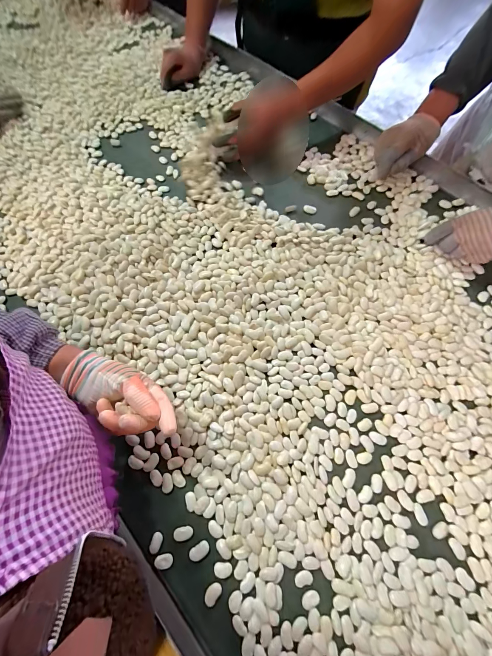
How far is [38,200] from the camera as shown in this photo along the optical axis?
0.527 m

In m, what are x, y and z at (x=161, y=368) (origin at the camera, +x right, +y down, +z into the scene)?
(-0.134, 0.062, 0.427)

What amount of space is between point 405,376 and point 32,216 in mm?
732

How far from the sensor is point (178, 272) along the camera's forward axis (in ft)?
1.619

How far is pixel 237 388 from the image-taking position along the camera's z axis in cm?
42.9

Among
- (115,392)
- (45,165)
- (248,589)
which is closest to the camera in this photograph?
(115,392)

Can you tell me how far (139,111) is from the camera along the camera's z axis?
0.654 m

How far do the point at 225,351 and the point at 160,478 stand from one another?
0.198 m

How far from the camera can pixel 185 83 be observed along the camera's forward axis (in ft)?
2.314

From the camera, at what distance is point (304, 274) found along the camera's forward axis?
512mm

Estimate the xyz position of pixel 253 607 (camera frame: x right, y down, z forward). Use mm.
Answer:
(6, 322, 339)

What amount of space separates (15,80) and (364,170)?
0.938 metres

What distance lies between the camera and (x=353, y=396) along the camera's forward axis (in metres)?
0.448

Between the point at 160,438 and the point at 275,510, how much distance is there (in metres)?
0.177

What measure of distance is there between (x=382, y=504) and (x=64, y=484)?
0.385 meters

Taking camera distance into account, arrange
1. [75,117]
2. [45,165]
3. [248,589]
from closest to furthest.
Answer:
1. [248,589]
2. [45,165]
3. [75,117]

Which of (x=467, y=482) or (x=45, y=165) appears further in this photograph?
(x=45, y=165)

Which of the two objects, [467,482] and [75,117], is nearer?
[467,482]

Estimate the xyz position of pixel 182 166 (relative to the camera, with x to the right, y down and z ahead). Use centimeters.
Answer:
(-13.6, -33.6, 55.9)

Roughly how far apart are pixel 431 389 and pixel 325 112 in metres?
0.659

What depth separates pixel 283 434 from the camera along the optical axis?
415 mm

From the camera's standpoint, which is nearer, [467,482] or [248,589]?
[248,589]

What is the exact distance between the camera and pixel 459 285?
0.515 m
